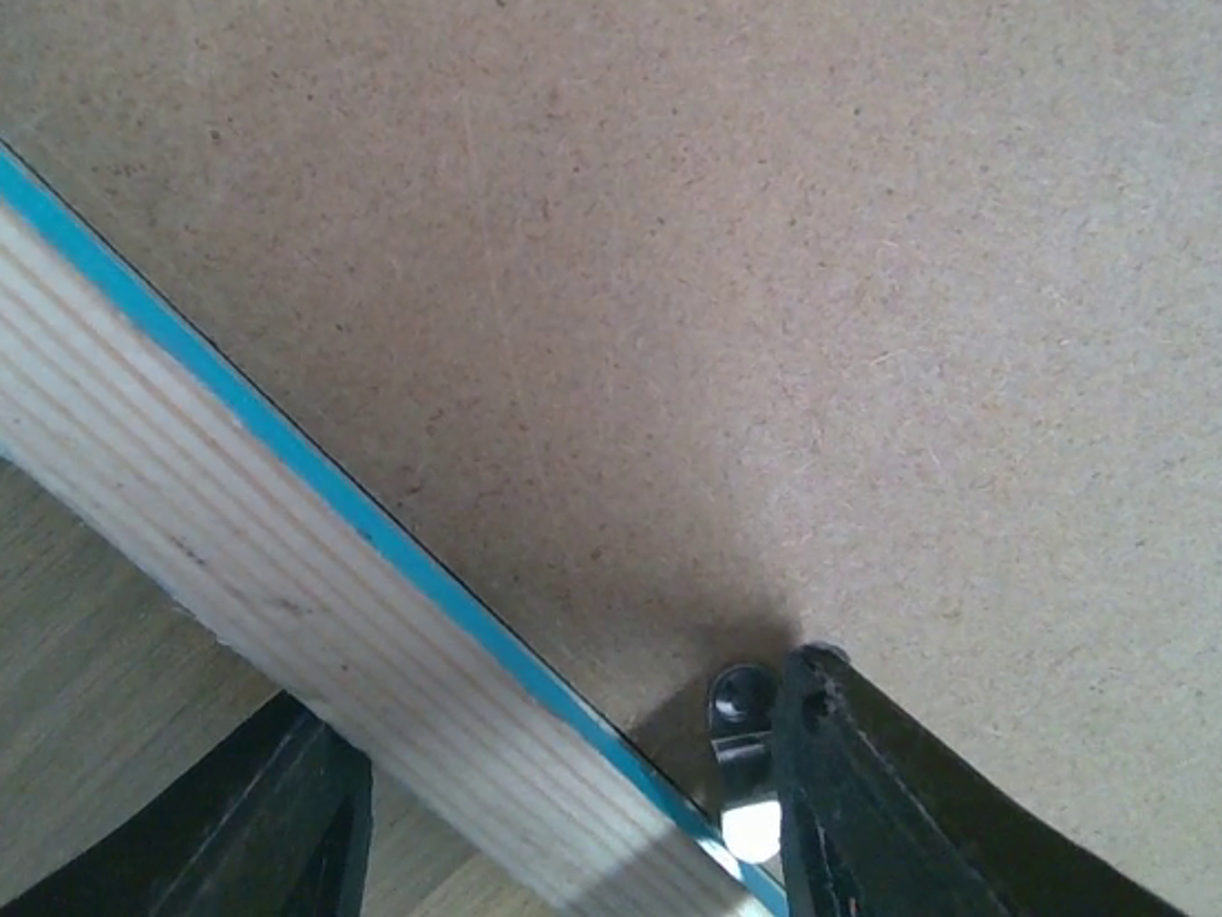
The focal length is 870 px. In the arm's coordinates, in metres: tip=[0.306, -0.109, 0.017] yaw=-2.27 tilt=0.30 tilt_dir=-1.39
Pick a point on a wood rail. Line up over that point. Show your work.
Wood rail: at (195, 520)
Where the gripper would land: (573, 706)
Error right in the image ≈ -0.035 m
Error up in the image ≈ 0.026 m
Image right, in the arm's axes = (cos(yaw), sin(yaw)) = (cos(-2.27), sin(-2.27)) = (-0.644, -0.765)
Image up, in the arm's axes = (-sin(yaw), cos(yaw)) = (0.765, -0.644)
Move = error right * image right + error up * image up = -0.035 * (-0.644, -0.765) + 0.026 * (0.765, -0.644) = (0.042, 0.010) m
New position = tip + move = (0.306, -0.109) + (0.042, 0.010) = (0.348, -0.099) m
Length of the move = sqrt(0.042^2 + 0.010^2) = 0.043 m
Already lined up (within 0.02 m)? 0.043 >= 0.02, so no
